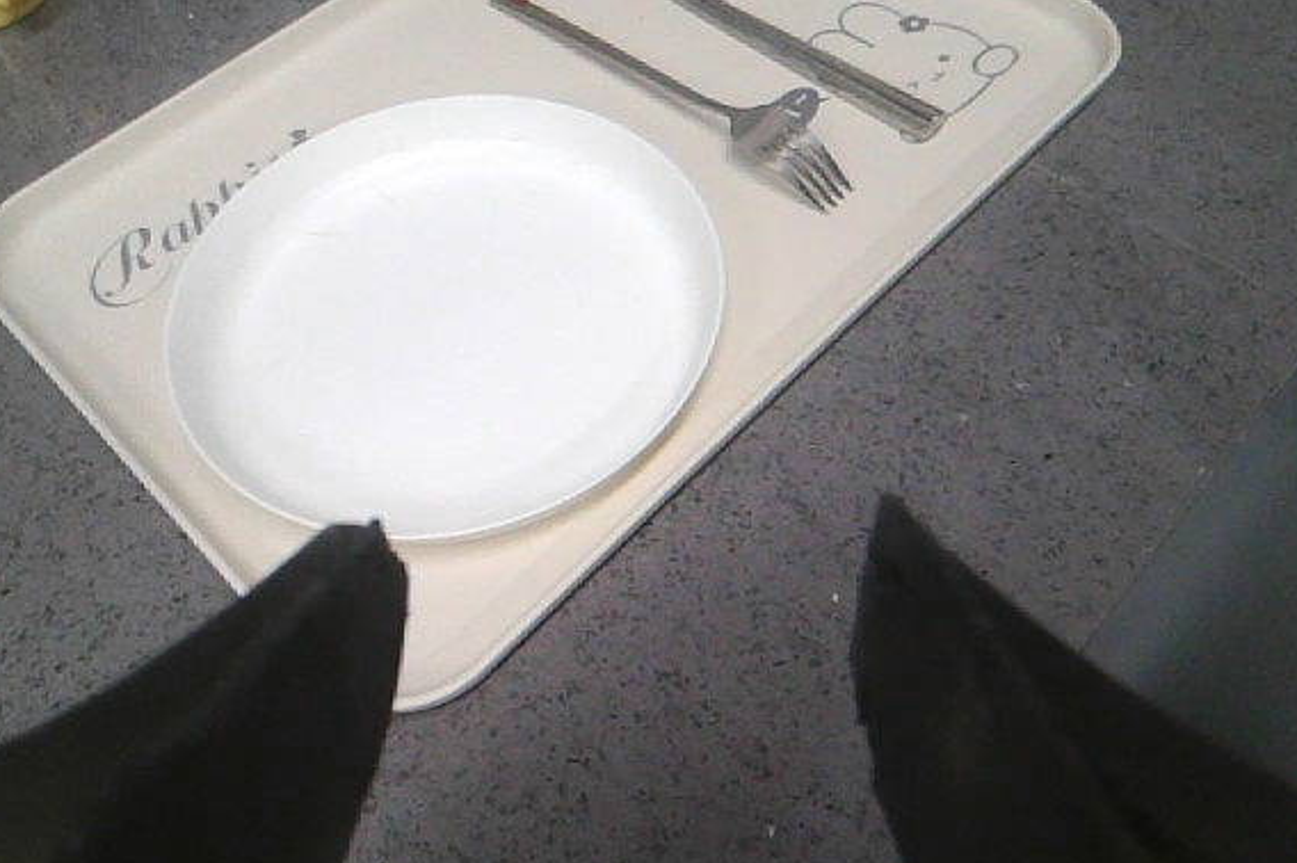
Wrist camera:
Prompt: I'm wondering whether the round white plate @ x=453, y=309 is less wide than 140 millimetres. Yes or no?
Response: No.

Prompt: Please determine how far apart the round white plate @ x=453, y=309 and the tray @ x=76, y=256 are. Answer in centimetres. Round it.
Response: 15 centimetres.

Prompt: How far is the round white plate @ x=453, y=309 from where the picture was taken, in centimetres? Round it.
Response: 39 centimetres.

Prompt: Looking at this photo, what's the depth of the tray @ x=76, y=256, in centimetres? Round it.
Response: 42 centimetres.

